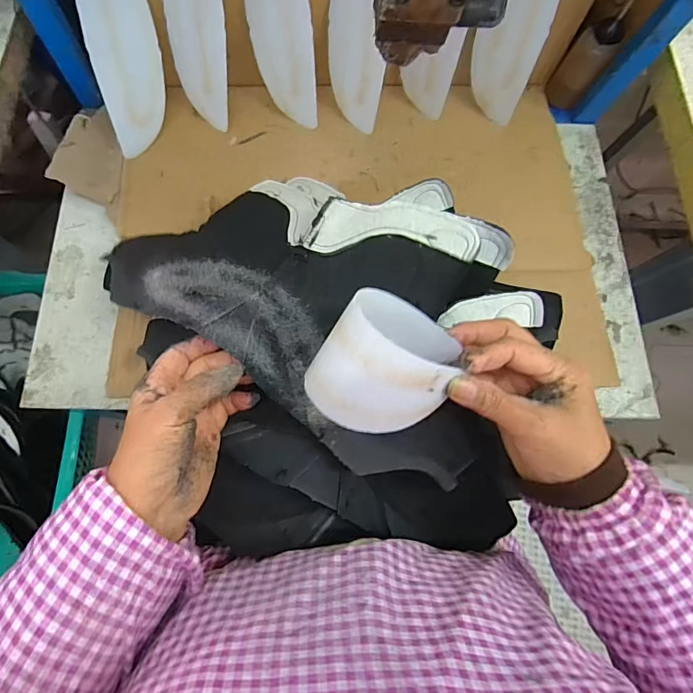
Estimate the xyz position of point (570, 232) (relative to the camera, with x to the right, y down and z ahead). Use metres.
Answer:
(0.257, -0.136, 0.536)

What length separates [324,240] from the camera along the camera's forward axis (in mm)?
373

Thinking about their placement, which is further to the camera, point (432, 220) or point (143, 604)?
point (432, 220)

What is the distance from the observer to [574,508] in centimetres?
30.0

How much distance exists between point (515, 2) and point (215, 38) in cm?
32.0

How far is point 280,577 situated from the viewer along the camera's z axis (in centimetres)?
30.3

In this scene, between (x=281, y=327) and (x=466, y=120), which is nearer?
(x=281, y=327)

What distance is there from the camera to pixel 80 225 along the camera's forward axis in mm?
472

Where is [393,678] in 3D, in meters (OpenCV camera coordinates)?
(0.020, 0.154, 0.230)

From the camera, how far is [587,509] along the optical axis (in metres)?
0.293

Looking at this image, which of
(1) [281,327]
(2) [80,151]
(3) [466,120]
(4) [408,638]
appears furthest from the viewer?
(3) [466,120]

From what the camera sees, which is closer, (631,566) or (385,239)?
(631,566)

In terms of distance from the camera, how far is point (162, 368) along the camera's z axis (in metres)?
0.315

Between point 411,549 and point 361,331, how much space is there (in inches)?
6.70

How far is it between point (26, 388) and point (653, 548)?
53.1 centimetres

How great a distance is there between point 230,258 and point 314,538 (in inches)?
9.55

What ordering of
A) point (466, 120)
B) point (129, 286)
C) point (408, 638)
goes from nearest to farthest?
point (408, 638) → point (129, 286) → point (466, 120)

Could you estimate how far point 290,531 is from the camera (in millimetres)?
373

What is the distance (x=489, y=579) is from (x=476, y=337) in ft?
0.511

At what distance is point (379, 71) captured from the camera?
47.7cm

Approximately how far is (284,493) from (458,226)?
25.8cm

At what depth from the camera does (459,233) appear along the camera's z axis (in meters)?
0.362

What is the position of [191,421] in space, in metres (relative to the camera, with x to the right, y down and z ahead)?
(-0.099, 0.047, 0.282)
